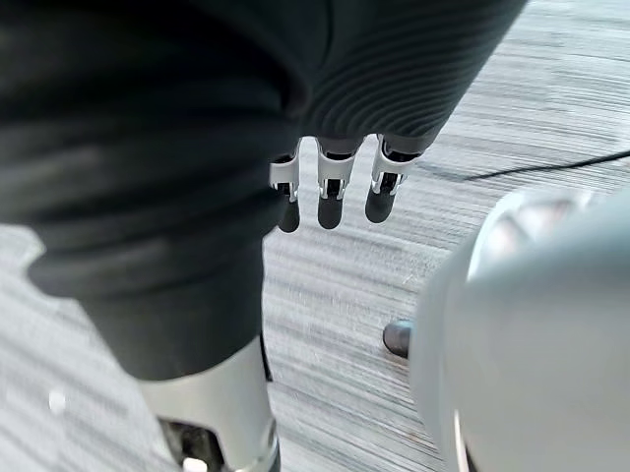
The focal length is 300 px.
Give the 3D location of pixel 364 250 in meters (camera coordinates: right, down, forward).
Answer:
(0.115, 0.004, 0.592)

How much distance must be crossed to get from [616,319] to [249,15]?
19.4 cm

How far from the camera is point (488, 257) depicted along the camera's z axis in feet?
0.712

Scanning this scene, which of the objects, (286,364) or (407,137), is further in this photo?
(286,364)

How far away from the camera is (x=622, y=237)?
0.148 metres

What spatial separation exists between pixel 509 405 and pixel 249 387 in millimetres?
164

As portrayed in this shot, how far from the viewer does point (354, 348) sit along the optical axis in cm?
55.9

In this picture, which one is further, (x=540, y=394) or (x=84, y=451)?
(x=84, y=451)

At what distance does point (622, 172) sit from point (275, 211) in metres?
0.714

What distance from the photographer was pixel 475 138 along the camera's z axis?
579 mm

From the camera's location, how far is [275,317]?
0.621 meters

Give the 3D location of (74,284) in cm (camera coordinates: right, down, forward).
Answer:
(-3.9, 0.6, 5.0)

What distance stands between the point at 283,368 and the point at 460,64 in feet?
1.969

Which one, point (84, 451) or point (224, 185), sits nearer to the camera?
point (224, 185)

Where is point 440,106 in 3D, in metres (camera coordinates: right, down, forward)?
(0.040, -0.043, 0.089)

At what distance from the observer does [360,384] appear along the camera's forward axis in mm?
543

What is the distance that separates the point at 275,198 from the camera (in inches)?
2.59

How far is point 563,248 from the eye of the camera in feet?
0.559

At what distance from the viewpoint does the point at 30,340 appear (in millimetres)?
817

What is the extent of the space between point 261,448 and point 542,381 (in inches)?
6.12

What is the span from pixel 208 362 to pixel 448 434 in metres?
0.187

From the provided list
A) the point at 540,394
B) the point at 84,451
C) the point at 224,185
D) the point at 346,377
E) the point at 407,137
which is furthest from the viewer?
the point at 84,451

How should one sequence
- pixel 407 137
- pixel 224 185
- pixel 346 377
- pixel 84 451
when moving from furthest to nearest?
pixel 84 451
pixel 346 377
pixel 407 137
pixel 224 185
